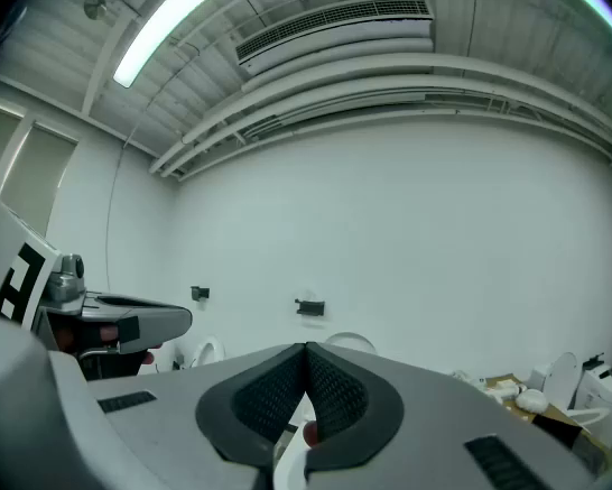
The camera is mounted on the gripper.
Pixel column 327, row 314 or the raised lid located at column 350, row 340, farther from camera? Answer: Pixel column 327, row 314 is the farther one.
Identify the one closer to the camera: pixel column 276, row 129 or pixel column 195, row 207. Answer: Pixel column 276, row 129, by the look of it.
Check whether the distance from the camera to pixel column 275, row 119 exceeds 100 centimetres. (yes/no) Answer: Yes
